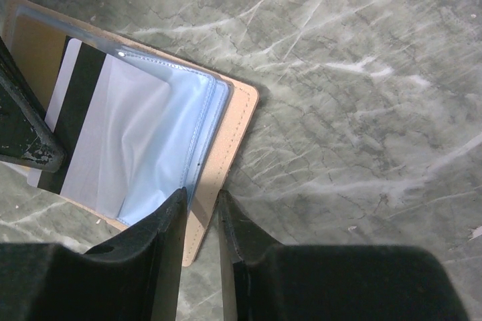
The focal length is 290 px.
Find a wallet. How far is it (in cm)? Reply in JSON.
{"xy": [149, 115], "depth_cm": 14.9}
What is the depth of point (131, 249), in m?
0.073
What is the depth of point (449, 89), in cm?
11.8
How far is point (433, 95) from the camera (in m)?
0.120
